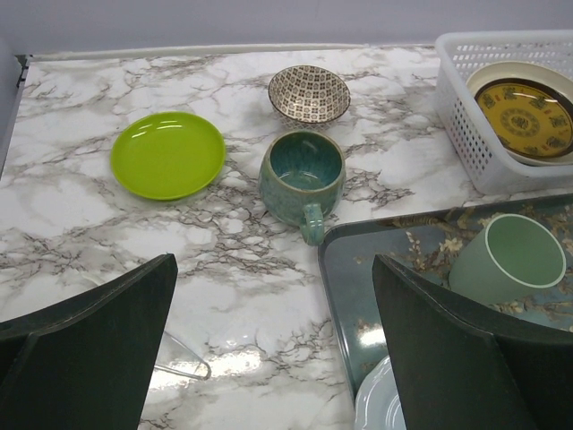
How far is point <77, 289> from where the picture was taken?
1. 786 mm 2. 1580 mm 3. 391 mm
3
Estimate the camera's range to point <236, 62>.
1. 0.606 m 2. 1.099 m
1
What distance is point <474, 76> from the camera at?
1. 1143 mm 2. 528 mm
2
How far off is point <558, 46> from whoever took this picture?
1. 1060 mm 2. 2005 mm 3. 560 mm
3
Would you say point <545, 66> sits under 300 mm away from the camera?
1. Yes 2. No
2
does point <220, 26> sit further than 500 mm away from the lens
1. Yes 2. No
1
